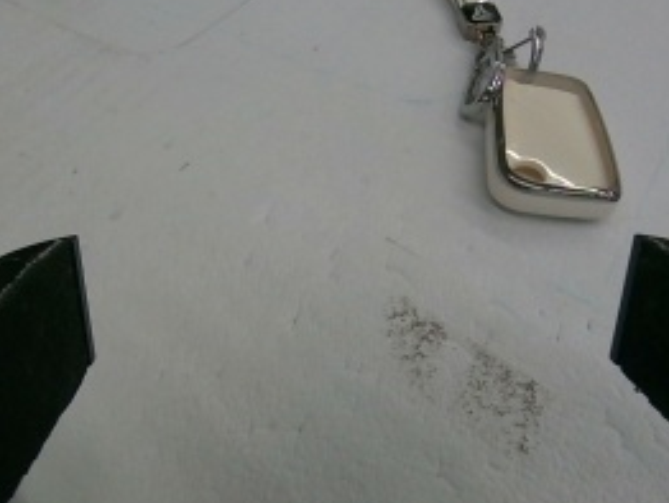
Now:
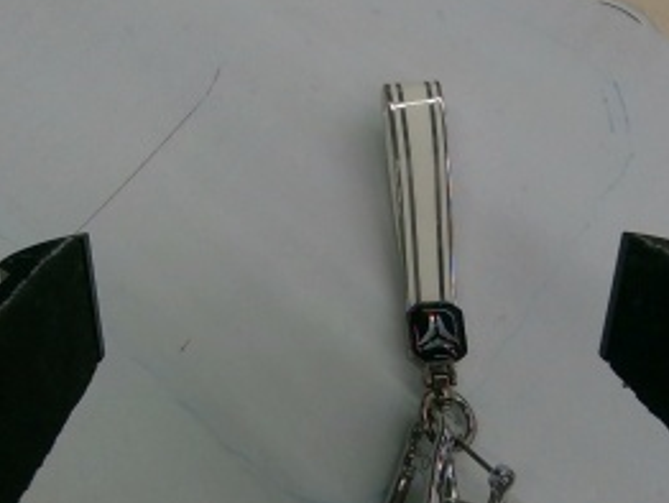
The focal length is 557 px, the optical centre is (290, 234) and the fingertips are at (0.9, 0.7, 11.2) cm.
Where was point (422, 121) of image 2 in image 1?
out of view
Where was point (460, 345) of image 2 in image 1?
[497, 18]
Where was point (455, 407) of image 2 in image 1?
[498, 41]
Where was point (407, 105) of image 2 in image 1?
out of view
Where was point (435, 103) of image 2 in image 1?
out of view
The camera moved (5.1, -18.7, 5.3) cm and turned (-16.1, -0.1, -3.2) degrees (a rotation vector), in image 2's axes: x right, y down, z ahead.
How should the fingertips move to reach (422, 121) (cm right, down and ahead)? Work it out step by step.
In image 1: out of view, so can't triangulate
Estimated depth ~ 16.9 cm
Right of the camera = (x - centre x) * depth / focal length = (422 - 290) * 16.9 / 557 = 4.0 cm
Down from the camera = (y - centre y) * depth / focal length = (121 - 234) * 16.9 / 557 = -3.4 cm
From the fingertips = (right, down, depth) - fingertips = (4.0, -3.4, 16.9) - (0.9, 0.7, 11.2) = (3.1, -4.1, 5.7) cm
If I closed now, would that point be between the fingertips? no
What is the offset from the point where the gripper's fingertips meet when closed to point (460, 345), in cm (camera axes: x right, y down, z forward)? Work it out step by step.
In image 1: (497, 18)
Lens distortion: small
Corrected for the turn = (497, 18) rotated by (16.1, 0.1, 3.2) degrees = (552, -175)
Parallax in y = -175 - 345 = -520 px
Pixels from centre = -175 - 234 = -409 px
Depth = (focal length * move down - pixels from centre * move ahead) / parallax = (557 * (-18.7) - (-409) * 5.3) / (-520) = (-10415.9 - (-2167.7)) / (-520) = -8248.2 / (-520) = 15.9 cm
Right of the camera = (x - centre x) * depth / focal length = (460 - 290) * 15.9 / 557 = 4.9 cm
Down from the camera = (y - centre y) * depth / focal length = (345 - 234) * 15.9 / 557 = 3.2 cm
From the fingertips = (right, down, depth) - fingertips = (4.9, 3.2, 15.9) - (0.9, 0.7, 11.2) = (4.0, 2.5, 4.7) cm
If I closed now, would that point be between the fingertips? no
